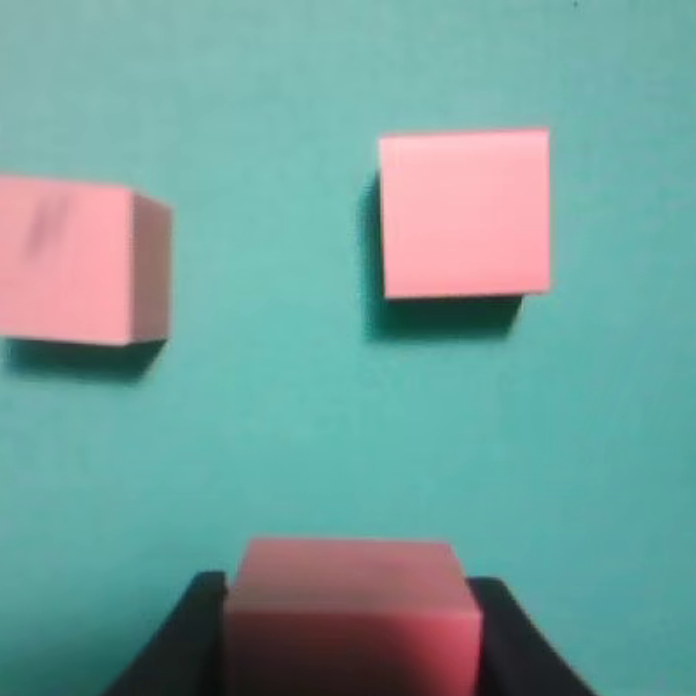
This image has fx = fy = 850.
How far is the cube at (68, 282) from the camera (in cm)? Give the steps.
True size ≈ 3.1 cm
Edges: (67, 341), (72, 182)
Apparent size = √((72 − 67)² + (341 − 182)²) = 159 px
Depth = focal length × true size / apparent size = 850 × 3.1 / 159 = 16.6 cm
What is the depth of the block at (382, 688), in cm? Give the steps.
True size ≈ 2.7 cm
Edges: (224, 688), (473, 688)
Apparent size = 473 − 224 = 249 px
Depth = focal length × true size / apparent size = 850 × 2.7 / 249 = 9.2 cm
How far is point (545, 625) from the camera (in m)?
0.20
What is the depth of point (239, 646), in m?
0.10
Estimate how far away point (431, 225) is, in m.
0.16
